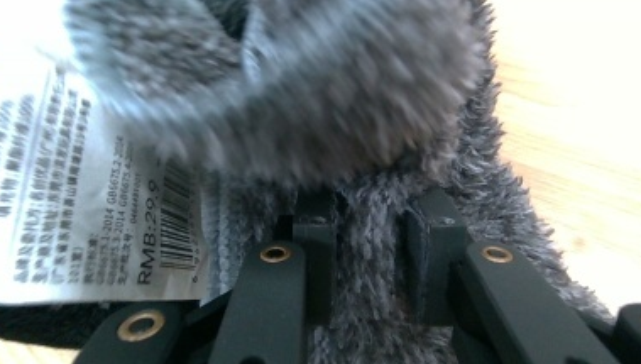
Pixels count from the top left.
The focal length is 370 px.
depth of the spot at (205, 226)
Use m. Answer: 0.098
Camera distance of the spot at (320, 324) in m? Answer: 0.076
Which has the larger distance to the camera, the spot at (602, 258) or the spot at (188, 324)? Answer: spot at (602, 258)
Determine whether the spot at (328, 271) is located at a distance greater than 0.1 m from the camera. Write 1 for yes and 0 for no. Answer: 0
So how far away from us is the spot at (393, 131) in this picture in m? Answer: 0.080
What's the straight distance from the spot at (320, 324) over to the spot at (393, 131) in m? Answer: 0.043
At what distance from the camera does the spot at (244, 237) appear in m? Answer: 0.096
